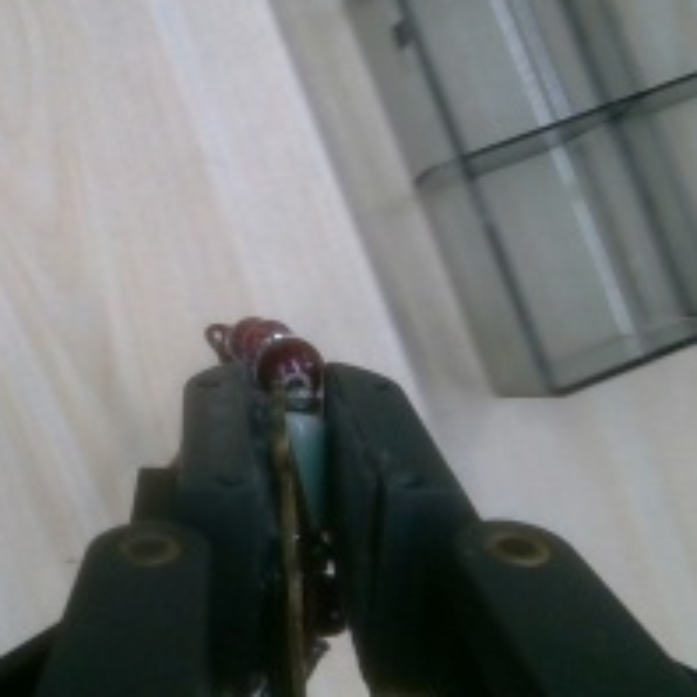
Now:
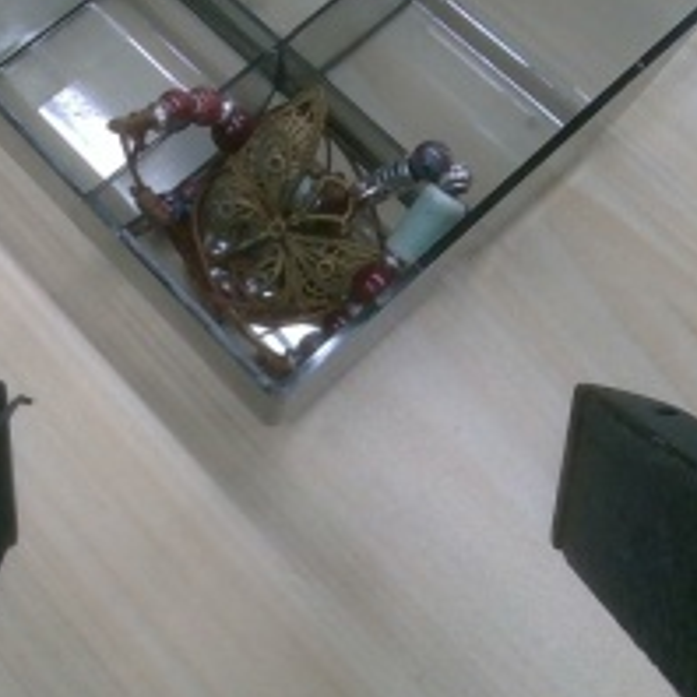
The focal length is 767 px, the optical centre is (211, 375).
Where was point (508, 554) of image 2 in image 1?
[609, 553]
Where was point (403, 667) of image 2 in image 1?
hidden
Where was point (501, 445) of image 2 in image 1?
[640, 475]
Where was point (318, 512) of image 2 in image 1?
[490, 470]
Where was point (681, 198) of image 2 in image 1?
out of view
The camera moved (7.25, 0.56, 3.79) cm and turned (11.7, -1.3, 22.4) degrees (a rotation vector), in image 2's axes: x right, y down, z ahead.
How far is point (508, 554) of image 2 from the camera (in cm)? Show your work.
Match in image 1: (609, 553)
Lens distortion: small
With the camera's turn undone = (609, 553) rotated by (-11.7, 1.3, -22.4) degrees = (723, 543)
Parallax in x = 723 - 508 = 215 px
Pixels from centre = 723 - 211 = 512 px
Depth = (focal length * move right - pixels from centre * move ahead) / parallax = (767 * 7.25 - 512 * 3.79) / 215 = (5560.75 - 1940.48) / 215 = 3620.27 / 215 = 16.8 cm
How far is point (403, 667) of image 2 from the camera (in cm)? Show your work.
Match in image 1: hidden, so can't triangulate
Depth by eye: about 16.1 cm
